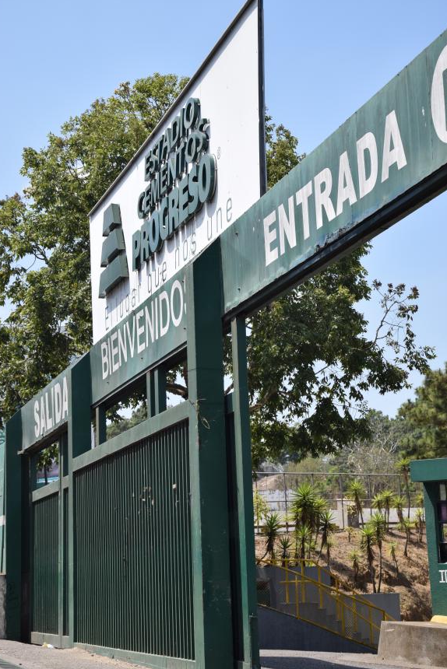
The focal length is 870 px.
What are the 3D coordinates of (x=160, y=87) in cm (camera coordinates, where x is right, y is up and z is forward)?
(-202, 787, 2754)

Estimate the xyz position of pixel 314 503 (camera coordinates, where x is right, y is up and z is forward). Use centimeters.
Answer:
(297, -555, 2838)

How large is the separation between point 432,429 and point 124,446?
130 ft

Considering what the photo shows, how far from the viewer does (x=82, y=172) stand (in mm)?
27138

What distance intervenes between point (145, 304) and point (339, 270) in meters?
14.5

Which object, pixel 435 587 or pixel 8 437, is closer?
pixel 8 437

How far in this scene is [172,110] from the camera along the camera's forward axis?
1007 centimetres

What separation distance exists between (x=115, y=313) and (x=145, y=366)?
232 centimetres

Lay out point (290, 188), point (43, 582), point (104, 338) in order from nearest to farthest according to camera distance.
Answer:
point (290, 188) < point (104, 338) < point (43, 582)

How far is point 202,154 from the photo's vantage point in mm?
9030

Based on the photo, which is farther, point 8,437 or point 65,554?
point 8,437

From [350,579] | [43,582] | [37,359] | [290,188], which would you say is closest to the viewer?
[290,188]

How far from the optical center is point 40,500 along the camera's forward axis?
577 inches

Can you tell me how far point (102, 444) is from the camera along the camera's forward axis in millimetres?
10524

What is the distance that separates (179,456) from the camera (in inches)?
319

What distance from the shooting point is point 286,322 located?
70.1ft

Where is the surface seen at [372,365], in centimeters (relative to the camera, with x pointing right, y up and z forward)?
(391, -81, 2269)

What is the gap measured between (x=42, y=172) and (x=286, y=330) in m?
10.4

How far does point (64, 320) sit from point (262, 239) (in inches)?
738

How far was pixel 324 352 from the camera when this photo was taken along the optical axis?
72.0ft

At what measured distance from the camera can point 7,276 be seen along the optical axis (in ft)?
88.1

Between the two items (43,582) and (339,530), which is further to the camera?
(339,530)

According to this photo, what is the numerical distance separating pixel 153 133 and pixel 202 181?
80.0 inches
